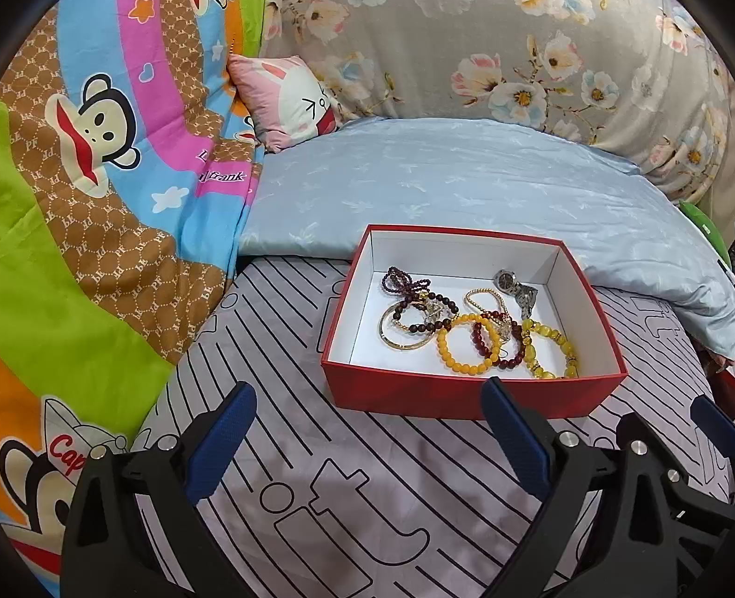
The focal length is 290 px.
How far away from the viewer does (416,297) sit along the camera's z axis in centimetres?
29.0

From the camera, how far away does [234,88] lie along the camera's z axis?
0.588 m

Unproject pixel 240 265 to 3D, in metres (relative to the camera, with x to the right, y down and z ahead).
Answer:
(-0.183, -0.049, 0.384)

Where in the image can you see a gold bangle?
(405, 334)

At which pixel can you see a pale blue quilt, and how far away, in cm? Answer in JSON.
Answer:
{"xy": [459, 182], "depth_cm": 45.4}

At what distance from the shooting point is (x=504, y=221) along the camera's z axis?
35.3 centimetres

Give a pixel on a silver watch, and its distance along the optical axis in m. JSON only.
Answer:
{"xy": [515, 285], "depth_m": 0.291}

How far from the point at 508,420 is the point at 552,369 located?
0.187 metres

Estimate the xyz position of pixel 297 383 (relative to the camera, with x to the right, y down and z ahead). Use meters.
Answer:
(-0.061, 0.073, 0.236)

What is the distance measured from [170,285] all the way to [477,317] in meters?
0.372

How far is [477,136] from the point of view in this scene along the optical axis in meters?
0.731

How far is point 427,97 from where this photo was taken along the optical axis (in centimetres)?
80.2

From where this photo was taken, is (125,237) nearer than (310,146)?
Yes

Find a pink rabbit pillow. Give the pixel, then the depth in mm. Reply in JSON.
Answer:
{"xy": [287, 103], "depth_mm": 649}

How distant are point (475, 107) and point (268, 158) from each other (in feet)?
2.381

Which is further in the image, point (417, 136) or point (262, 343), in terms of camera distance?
point (417, 136)

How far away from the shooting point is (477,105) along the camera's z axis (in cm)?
78.3

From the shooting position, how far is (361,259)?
0.274m

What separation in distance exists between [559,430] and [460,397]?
106mm

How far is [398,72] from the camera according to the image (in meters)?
0.742

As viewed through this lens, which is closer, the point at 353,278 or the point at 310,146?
the point at 353,278

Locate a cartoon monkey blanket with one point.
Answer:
[87,182]

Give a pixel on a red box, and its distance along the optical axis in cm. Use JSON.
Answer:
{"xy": [459, 399], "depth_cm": 17.7}
